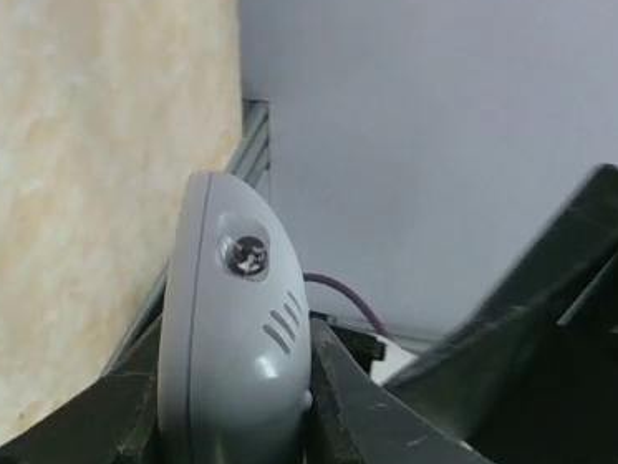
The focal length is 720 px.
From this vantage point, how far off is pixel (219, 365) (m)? 0.086 m.
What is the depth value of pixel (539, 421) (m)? 0.223 m.
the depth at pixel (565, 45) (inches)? 25.1 in.
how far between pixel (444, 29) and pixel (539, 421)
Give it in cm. 49.2 cm.
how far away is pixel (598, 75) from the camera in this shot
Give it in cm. 64.7 cm.
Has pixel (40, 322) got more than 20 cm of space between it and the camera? Yes.
